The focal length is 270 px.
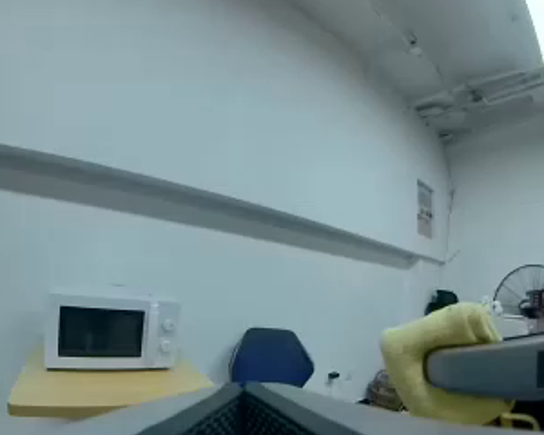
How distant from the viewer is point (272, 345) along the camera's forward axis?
1402mm

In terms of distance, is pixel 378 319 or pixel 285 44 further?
pixel 378 319

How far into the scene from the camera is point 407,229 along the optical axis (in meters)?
2.533

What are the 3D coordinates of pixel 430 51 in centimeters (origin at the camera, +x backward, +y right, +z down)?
(-218.7, 143.4, -150.0)

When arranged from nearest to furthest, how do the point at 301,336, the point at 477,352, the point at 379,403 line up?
the point at 477,352
the point at 301,336
the point at 379,403

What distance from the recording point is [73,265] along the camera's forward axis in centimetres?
102.6

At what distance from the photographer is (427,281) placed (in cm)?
302.9

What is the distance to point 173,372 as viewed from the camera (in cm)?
82.1

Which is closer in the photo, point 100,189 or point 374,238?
point 100,189

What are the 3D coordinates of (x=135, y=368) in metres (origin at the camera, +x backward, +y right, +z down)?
(-0.768, -0.461, 0.514)

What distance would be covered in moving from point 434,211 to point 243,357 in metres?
2.769

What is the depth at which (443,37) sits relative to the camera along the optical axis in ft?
6.527

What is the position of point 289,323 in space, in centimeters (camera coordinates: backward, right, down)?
(-174.2, 12.7, 70.4)

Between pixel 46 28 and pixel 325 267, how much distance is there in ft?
7.179

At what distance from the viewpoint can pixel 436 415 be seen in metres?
0.135

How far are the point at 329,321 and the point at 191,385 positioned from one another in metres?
1.435

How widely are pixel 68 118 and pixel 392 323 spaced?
300.6cm

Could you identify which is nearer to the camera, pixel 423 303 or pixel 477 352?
pixel 477 352

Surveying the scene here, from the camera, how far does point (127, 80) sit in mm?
1128

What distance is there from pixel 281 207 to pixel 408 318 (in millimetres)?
2139

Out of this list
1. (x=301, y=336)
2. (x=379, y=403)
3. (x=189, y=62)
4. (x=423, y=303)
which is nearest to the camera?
(x=189, y=62)

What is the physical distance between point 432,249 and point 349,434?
3364 millimetres

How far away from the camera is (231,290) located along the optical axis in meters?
1.504
